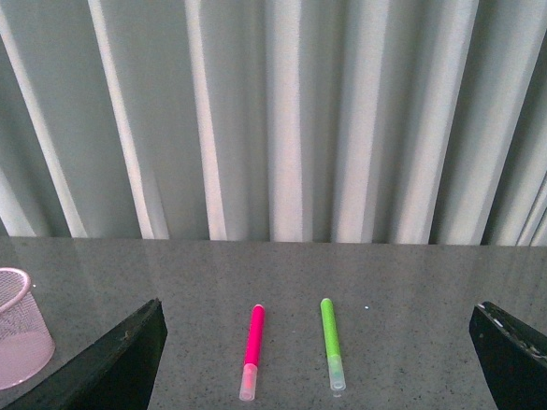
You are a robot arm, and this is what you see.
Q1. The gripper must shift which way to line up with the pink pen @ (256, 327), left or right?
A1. Left.

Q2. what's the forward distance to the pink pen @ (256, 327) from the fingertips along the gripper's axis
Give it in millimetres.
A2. 257 mm.

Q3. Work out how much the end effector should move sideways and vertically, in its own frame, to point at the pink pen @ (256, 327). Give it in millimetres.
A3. Left 38 mm; down 262 mm.

